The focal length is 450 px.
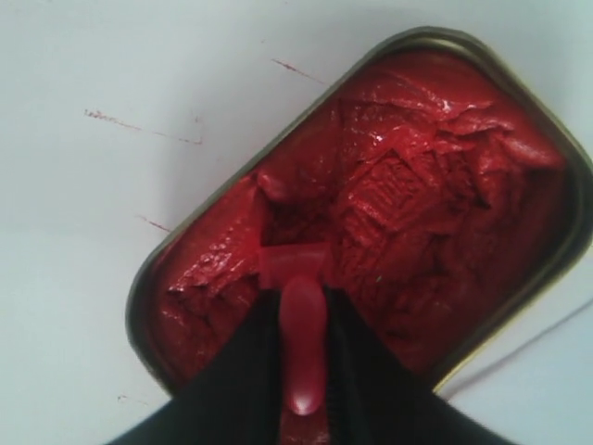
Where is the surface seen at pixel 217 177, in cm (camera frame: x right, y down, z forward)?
(-2.7, -0.8, 15.6)

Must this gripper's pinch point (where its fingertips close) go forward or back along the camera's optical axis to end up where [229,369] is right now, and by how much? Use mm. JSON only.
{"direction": "back", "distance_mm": 40}

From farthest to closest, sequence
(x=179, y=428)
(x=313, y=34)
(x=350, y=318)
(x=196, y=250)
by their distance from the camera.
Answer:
(x=313, y=34)
(x=196, y=250)
(x=350, y=318)
(x=179, y=428)

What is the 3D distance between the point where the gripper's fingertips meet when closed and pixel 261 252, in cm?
2.3

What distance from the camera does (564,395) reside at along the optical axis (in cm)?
15.2

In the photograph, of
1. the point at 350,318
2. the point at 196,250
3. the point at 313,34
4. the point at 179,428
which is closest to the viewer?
the point at 179,428

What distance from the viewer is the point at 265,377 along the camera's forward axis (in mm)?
79

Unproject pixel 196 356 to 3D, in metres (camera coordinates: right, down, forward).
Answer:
(-0.029, 0.045, 0.134)

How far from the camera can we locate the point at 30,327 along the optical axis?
0.16 metres

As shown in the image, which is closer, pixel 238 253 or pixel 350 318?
pixel 350 318

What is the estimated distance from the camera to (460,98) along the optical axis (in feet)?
0.45

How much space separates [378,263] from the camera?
0.14 metres

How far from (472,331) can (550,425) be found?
0.05 m

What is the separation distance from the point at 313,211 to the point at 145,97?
0.07 m

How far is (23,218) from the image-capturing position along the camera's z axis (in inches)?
6.36

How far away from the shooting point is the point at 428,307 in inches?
5.47

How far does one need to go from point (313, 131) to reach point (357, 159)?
1.7cm

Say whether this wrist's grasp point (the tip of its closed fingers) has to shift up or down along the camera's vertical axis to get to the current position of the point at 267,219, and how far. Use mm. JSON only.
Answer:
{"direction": "up", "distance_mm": 27}

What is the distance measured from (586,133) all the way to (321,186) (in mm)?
87

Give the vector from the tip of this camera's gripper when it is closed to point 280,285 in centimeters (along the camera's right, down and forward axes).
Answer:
(-0.6, -1.0, 0.3)

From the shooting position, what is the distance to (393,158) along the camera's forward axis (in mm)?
143

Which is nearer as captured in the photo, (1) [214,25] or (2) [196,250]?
(2) [196,250]

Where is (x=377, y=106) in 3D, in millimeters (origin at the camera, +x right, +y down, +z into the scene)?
(25, -29, 139)

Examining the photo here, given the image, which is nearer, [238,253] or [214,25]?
[238,253]

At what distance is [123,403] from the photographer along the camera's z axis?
0.16 m

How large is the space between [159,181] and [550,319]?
138 mm

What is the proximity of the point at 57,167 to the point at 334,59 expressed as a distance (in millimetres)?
102
